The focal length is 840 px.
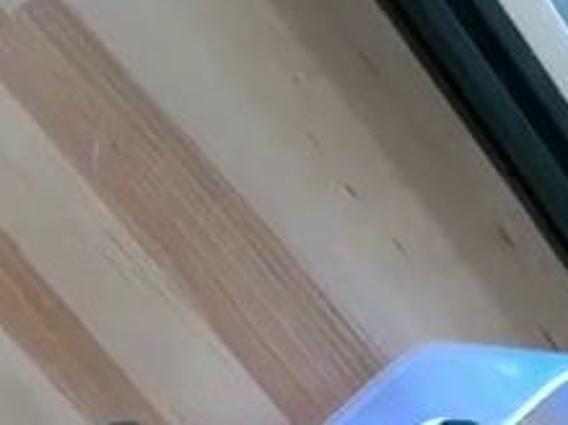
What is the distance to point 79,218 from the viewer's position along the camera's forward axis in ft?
0.763

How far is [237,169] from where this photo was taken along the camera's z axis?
244mm

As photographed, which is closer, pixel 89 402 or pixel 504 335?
pixel 89 402

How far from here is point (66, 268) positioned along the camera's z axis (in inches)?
9.12

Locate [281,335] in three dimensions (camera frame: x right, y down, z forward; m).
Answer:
(-0.001, 0.037, 0.248)

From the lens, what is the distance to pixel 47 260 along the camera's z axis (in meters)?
0.230

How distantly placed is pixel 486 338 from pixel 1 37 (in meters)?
0.167

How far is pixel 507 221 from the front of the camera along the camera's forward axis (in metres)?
0.266

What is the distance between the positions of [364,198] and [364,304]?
0.104 feet

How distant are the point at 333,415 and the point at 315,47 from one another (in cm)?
10.8

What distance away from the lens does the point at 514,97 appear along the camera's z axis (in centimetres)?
24.6

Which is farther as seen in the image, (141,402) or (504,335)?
(504,335)

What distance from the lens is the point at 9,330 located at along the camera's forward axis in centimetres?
22.8

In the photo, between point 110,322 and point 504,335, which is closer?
point 110,322

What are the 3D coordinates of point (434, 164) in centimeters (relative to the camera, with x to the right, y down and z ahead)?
(4.4, -1.3, 25.9)

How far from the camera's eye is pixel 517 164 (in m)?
0.257

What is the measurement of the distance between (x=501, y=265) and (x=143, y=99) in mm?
120

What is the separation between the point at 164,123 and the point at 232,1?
0.127ft

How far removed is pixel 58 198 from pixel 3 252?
2.1 cm

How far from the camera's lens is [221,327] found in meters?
0.243

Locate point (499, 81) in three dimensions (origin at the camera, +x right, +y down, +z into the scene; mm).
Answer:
(59, -35, 244)
